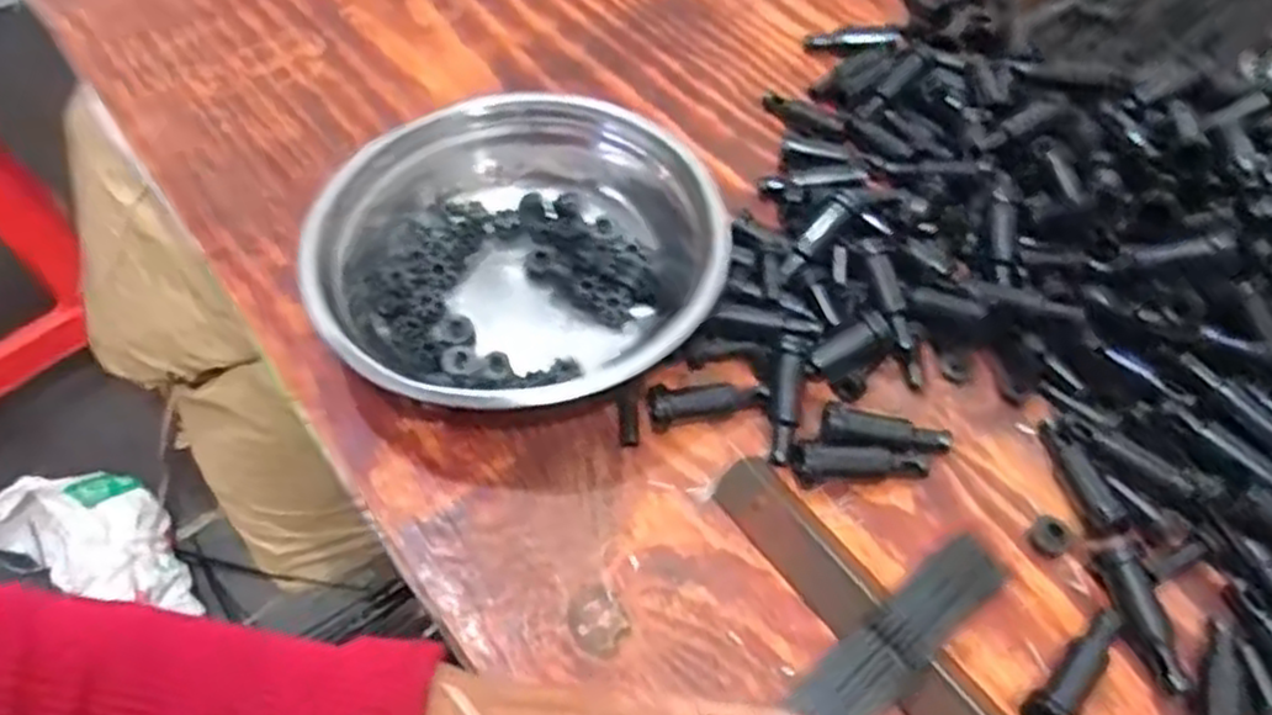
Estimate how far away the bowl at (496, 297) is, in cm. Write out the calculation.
Endpoints: (297, 251), (731, 251)
Physical size ≈ 24.5 cm
Size in the image = 731 − 297 = 434 px
Focal length ≈ 910 px
Depth = focal length × physical size ÷ size in the image = 910 × 24.5 ÷ 434 = 51.4 cm
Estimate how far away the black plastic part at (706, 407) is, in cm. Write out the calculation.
Endpoints: (648, 415), (762, 388)
Physical size ≈ 6.3 cm
Size in the image = √((762 − 648)² + (415 − 388)²) = 117 px
Depth = focal length × physical size ÷ size in the image = 910 × 6.3 ÷ 117 = 49.0 cm
